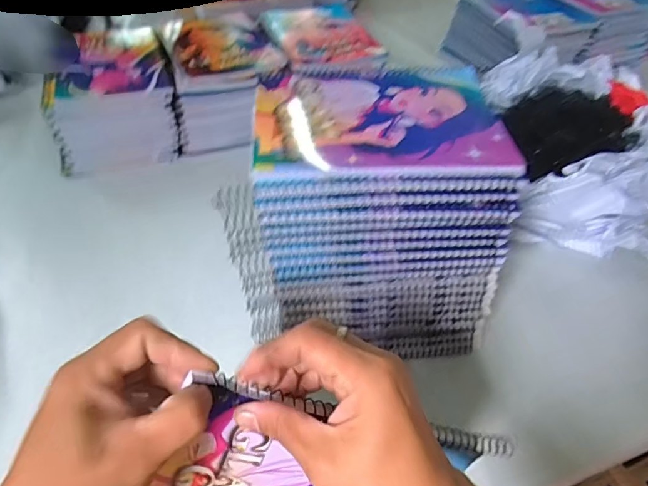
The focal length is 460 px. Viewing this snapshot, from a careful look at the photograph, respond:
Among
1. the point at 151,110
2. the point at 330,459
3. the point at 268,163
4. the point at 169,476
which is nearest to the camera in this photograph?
the point at 330,459

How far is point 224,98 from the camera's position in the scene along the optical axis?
0.639 meters

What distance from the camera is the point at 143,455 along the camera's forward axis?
0.631 feet

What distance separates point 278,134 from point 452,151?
0.433 feet

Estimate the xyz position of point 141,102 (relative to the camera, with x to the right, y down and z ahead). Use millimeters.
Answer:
(-242, -186, 600)

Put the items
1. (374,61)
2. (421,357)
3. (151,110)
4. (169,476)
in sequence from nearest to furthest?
(169,476), (421,357), (151,110), (374,61)

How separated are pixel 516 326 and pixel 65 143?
2.000ft

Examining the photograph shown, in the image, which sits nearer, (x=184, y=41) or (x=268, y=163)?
(x=268, y=163)

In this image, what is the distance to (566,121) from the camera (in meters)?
0.571

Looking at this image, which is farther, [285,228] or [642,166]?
[642,166]

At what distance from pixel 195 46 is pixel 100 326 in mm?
428

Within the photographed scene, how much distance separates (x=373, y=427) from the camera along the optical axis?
0.199 metres

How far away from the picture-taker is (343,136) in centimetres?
35.0

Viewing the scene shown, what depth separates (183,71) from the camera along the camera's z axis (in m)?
0.626

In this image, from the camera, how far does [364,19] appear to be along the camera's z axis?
42.93 inches

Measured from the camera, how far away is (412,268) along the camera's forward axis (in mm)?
384

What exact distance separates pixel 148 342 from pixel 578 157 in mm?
531

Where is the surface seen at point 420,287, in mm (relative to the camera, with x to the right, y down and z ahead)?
(84, 39, 400)

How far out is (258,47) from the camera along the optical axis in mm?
696

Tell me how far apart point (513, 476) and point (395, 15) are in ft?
3.284

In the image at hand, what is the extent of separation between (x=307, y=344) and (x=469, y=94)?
0.954 feet

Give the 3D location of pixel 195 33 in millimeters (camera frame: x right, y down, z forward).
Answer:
(-203, -330, 718)

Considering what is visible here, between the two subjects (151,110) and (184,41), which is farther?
(184,41)
